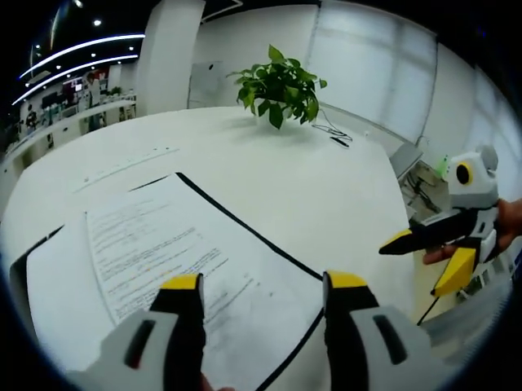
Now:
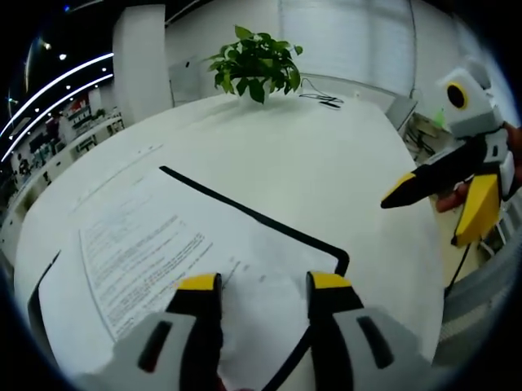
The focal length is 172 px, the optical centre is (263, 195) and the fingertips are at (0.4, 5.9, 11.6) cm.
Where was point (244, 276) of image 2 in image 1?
[256, 291]
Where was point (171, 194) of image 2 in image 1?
[188, 204]
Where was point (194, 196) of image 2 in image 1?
[210, 211]
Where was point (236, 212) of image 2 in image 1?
[250, 235]
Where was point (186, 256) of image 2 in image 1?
[203, 264]
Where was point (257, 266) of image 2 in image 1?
[266, 284]
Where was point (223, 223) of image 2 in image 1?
[237, 243]
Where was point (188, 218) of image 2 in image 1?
[203, 231]
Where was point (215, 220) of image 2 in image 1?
[231, 238]
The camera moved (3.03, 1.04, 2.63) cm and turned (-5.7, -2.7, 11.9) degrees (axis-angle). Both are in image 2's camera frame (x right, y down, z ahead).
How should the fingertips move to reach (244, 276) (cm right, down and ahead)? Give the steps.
In image 1: (256, 291)
Lens distortion: significant, but it mostly cancels in the depth
With the camera's turn undone = (256, 291) rotated by (5.7, 2.7, -11.9) degrees = (282, 269)
Disparity in x = 282 - 244 = 38 px
Pixels from centre = 282 - 263 = 19 px
Depth = (focal length · move right - pixels from centre · move ahead) / disparity = (172 · 3.03 - 19 · 2.63) / 38 = (521.16 - 49.97) / 38 = 471.19 / 38 = 12.4 cm
Right of the camera ≈ -1.4 cm
Down from the camera ≈ 6.3 cm
From the fingertips = (right, down, depth) - fingertips = (-1.4, 6.3, 12.4) - (0.4, 5.9, 11.6) = (-1.8, 0.4, 0.8) cm
Would closing now pinch that exact spot? maybe
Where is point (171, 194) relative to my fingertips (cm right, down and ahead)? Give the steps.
In image 1: (188, 204)
Lens distortion: too large to triangulate
Depth ≈ 20.3 cm
Right of the camera ≈ -11.9 cm
Down from the camera ≈ -0.2 cm
From the fingertips = (right, down, depth) - fingertips = (-11.9, -0.2, 20.3) - (0.4, 5.9, 11.6) = (-12.3, -6.1, 8.7) cm
Would closing now pinch that exact spot? no
